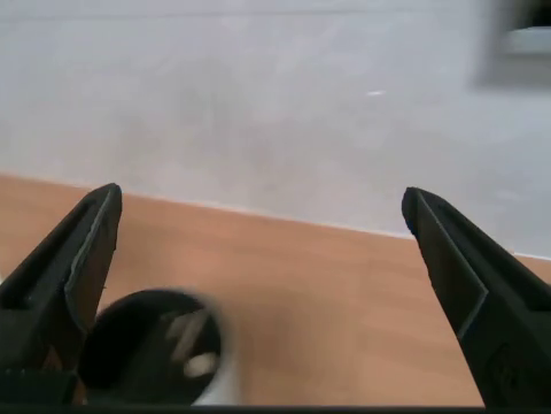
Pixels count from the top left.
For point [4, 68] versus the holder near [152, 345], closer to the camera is the holder near [152, 345].
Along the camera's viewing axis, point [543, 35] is 18.9 inches out.
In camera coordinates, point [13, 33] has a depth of 29.6 inches.
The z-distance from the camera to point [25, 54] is 30.3 inches.
